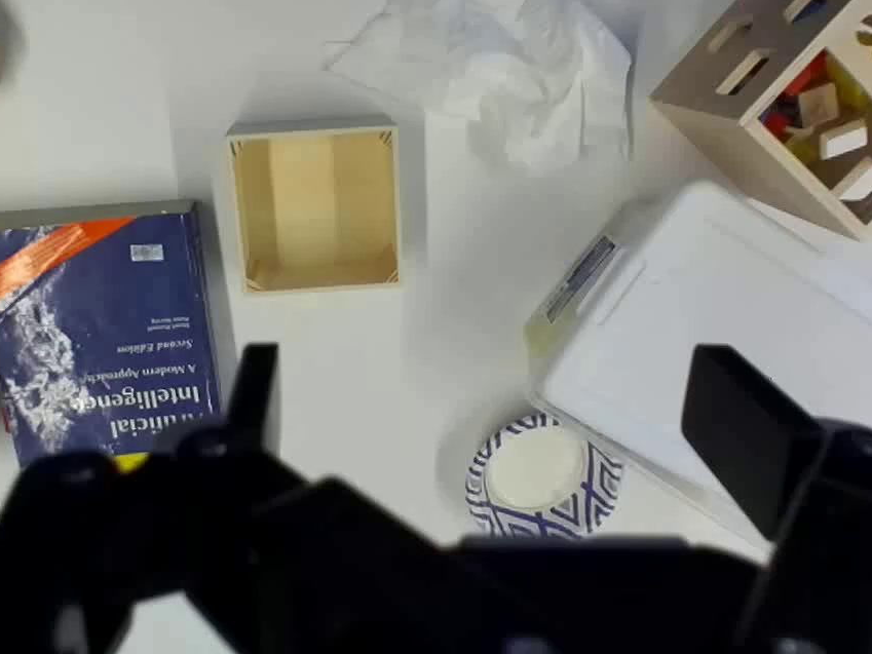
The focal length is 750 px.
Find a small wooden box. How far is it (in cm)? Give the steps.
Position in the image: (319, 213)
Opposite edges: (311, 120), (322, 288)
Span in pixels = √((322 − 311)² + (288 − 120)²) = 168 px
Real span ≈ 13.9 cm
Depth = focal length × real span / span in pixels = 750 × 13.9 / 168 = 62.1 cm
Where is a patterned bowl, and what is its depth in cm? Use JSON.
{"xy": [539, 479], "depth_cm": 73.6}
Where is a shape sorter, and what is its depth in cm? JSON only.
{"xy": [744, 120], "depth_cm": 50.5}
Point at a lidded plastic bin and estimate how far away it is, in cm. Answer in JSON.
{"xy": [744, 314], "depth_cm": 56.9}
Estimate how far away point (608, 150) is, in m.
0.649
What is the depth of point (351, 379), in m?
0.710
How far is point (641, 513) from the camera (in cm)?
77.0
